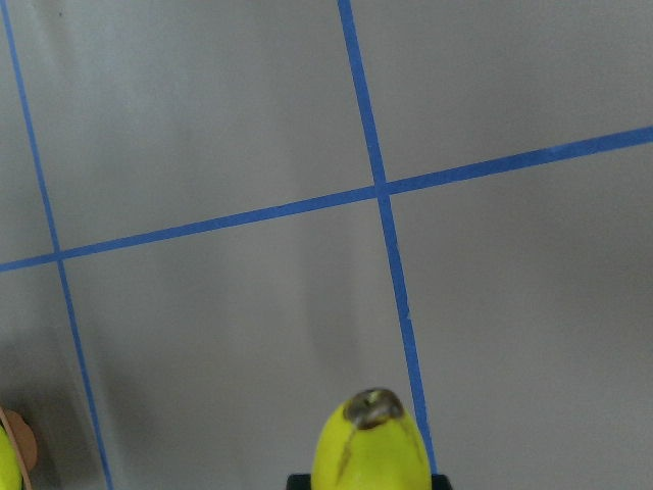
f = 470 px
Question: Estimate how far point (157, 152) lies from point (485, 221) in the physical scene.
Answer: about 12.4 inches

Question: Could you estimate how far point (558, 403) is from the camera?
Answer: about 13.4 inches

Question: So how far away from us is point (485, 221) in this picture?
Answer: about 13.6 inches

